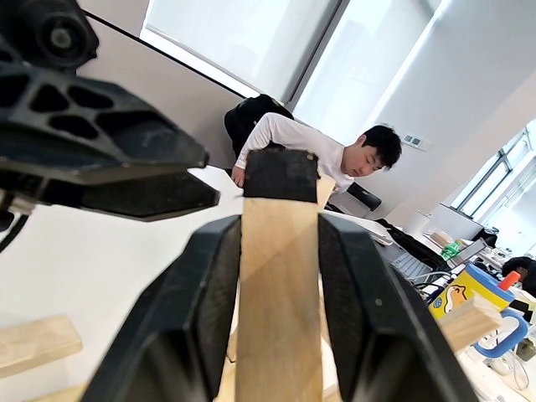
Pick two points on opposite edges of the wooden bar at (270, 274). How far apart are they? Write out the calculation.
Physical span ~ 2.7 cm
Opposite edges: (240, 273), (317, 277)
Span in pixels = sqrt((317 - 240)**2 + (277 - 273)**2) = 77 px
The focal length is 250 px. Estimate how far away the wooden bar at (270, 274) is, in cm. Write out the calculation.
Distance from the camera = focal length * physical span / span in pixels = 250 * 2.7 / 77 = 8.8 cm
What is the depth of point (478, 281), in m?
0.449
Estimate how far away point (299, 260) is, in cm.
9.1
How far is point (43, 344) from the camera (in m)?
0.216
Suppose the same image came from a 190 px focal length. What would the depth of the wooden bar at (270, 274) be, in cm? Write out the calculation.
Distance from the camera = focal length * physical span / span in pixels = 190 * 2.7 / 77 = 6.7 cm
